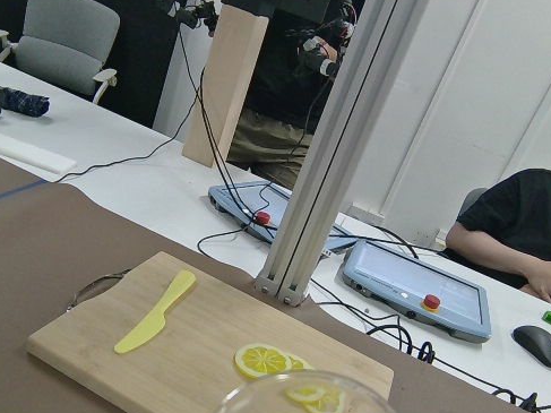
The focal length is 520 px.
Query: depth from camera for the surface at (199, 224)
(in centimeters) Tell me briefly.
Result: 105.4 centimetres from the camera.
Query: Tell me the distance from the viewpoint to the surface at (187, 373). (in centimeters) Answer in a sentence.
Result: The depth is 49.9 centimetres.
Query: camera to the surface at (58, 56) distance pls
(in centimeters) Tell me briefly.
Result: Somewhere near 247.8 centimetres.
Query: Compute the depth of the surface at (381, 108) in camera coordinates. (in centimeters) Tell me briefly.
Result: 59.2 centimetres.
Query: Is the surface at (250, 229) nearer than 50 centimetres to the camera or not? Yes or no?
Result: no
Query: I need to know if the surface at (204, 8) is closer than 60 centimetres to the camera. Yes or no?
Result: no
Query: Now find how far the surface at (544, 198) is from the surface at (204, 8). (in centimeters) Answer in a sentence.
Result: My estimate is 108.4 centimetres.
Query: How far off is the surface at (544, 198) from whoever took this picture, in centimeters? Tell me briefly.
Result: About 151.3 centimetres from the camera.
